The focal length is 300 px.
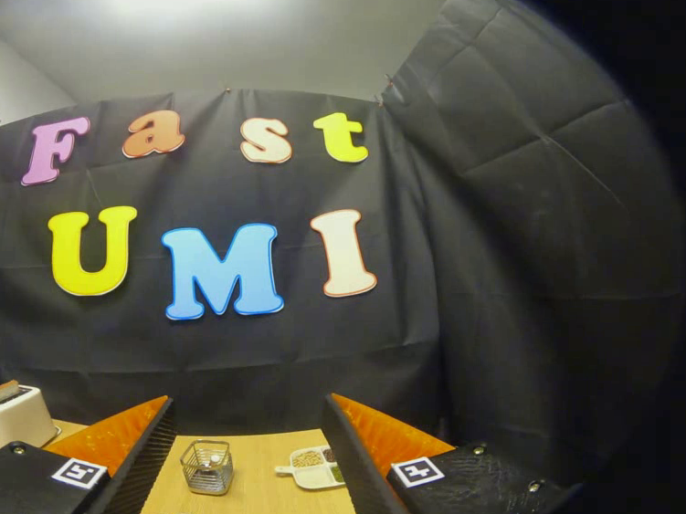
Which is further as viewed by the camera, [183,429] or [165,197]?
[165,197]

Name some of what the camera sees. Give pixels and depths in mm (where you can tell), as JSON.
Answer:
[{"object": "white dish", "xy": [313, 468], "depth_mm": 438}, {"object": "small wire basket", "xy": [207, 466]}, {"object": "white toaster", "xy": [11, 415]}]

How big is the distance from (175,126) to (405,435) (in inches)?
44.14

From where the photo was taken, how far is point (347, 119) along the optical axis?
108.8 centimetres

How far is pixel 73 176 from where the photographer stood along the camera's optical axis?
65.5cm

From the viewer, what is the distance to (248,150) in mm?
898

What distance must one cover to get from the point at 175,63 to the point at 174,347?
5.355 ft

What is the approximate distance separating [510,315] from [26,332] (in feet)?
4.410

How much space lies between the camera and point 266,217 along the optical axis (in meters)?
0.852

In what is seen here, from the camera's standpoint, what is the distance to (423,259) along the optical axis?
0.924 m

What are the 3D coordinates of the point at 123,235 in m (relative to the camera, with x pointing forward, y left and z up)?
(0.681, 0.608, 0.087)

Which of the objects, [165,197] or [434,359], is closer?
[165,197]

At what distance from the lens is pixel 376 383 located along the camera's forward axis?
820mm

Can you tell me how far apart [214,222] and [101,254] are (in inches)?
13.87

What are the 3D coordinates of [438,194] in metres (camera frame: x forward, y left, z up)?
(0.909, -0.315, 0.224)

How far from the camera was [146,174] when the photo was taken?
0.753m

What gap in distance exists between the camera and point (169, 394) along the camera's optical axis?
0.613m
